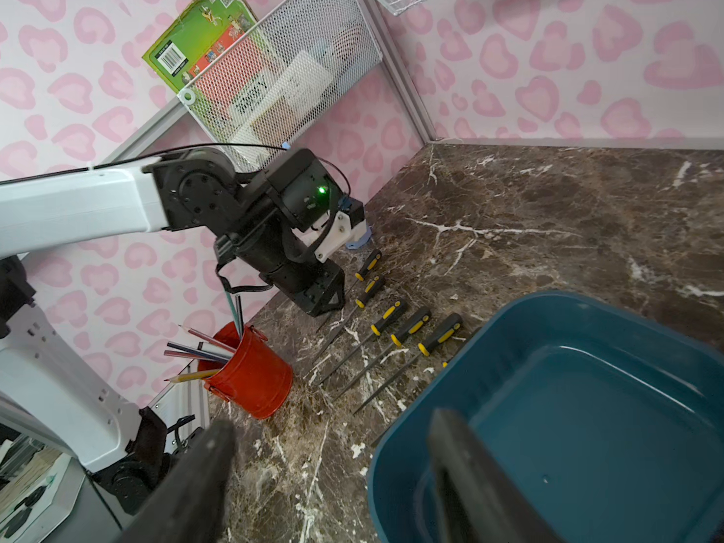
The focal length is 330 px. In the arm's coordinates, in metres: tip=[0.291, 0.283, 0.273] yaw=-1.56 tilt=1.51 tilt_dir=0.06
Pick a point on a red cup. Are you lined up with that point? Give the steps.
Red cup: at (253, 377)
Spot straight below the gripper: below the image
Error right in the image ≈ -0.258 m
Error up in the image ≈ 0.263 m
Image right, in the arm's axes = (cos(yaw), sin(yaw)) = (cos(-1.56), sin(-1.56)) = (0.011, -1.000)
Image up, in the arm's axes = (-sin(yaw), cos(yaw)) = (1.000, 0.011)
Move = error right × image right + error up × image up = -0.258 × (0.011, -1.000) + 0.263 × (1.000, 0.011) = (0.260, 0.261) m
Target = tip + move = (0.291, 0.283) + (0.260, 0.261) = (0.551, 0.544) m
Length of the move = √(0.260² + 0.261²) = 0.368 m
Lined up (within 0.02 m)? 0.368 ≥ 0.02, so no
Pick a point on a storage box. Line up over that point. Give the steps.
Storage box: at (595, 412)
Spot straight below the gripper: below the image
Error right in the image ≈ 0.093 m
Error up in the image ≈ 0.116 m
Image right, in the arm's axes = (cos(yaw), sin(yaw)) = (cos(-1.56), sin(-1.56)) = (0.011, -1.000)
Image up, in the arm's axes = (-sin(yaw), cos(yaw)) = (1.000, 0.011)
Move = error right × image right + error up × image up = 0.093 × (0.011, -1.000) + 0.116 × (1.000, 0.011) = (0.117, -0.092) m
Target = tip + move = (0.291, 0.283) + (0.117, -0.092) = (0.408, 0.191) m
Length of the move = √(0.117² + (-0.092)²) = 0.149 m
Lined up before the move (within 0.02 m)? 0.149 ≥ 0.02, so no
